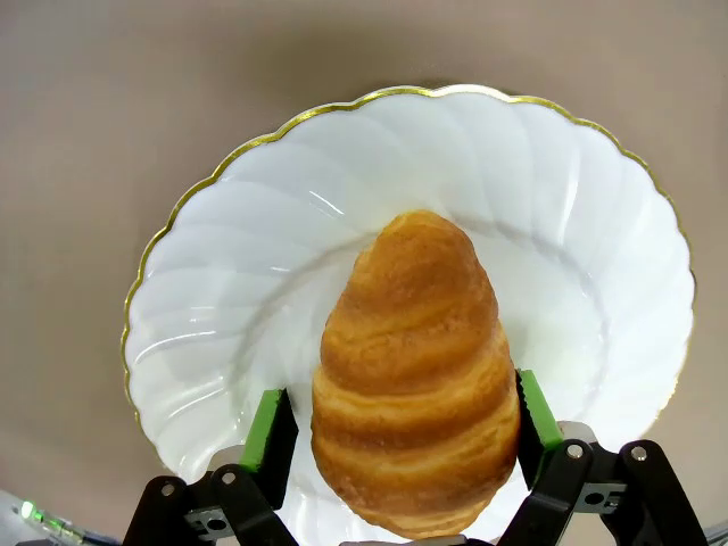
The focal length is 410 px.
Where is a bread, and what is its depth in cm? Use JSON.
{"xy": [412, 386], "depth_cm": 10.4}
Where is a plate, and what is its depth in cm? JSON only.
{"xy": [228, 284], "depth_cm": 11.7}
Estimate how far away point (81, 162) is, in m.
0.106
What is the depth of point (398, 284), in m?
0.099
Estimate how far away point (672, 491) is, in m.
0.068
